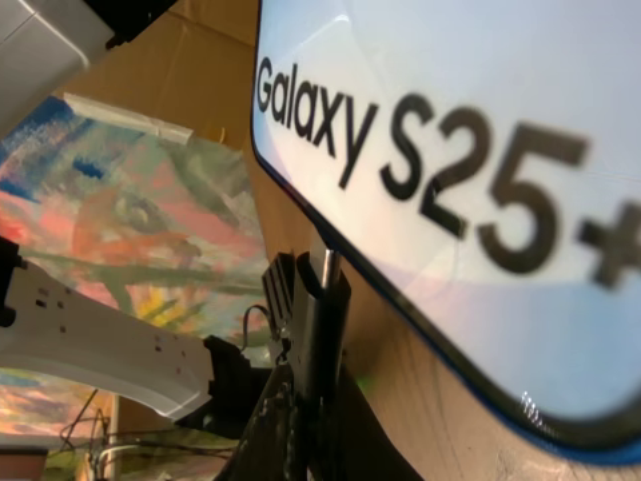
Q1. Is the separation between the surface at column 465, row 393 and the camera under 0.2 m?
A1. No

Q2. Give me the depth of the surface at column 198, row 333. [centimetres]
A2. Roughly 140.8 cm from the viewpoint.

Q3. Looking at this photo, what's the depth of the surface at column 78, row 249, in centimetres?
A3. It's 102.1 cm away.

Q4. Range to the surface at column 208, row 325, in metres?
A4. Roughly 1.389 m from the viewpoint.

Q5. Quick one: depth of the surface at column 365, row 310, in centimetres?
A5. The camera is 47.2 cm from the surface at column 365, row 310.

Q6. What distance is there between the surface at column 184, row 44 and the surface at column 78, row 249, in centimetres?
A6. It's about 58.0 cm.

